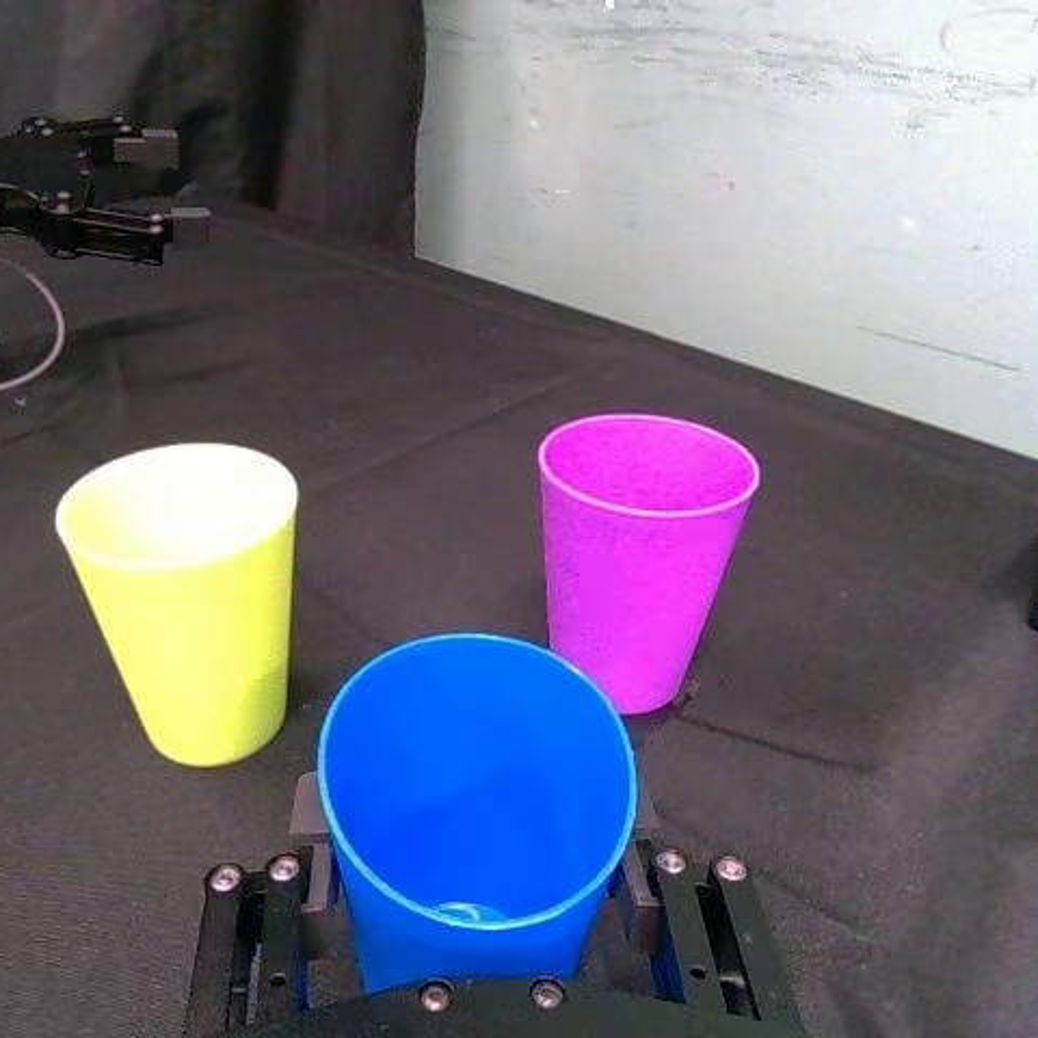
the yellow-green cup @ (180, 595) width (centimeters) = 5.4
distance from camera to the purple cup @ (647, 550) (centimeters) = 23.0
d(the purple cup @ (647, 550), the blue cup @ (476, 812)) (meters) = 0.086
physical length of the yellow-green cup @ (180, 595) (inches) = 3.7
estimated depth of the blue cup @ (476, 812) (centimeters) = 18.7
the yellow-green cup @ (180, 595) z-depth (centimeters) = 20.9
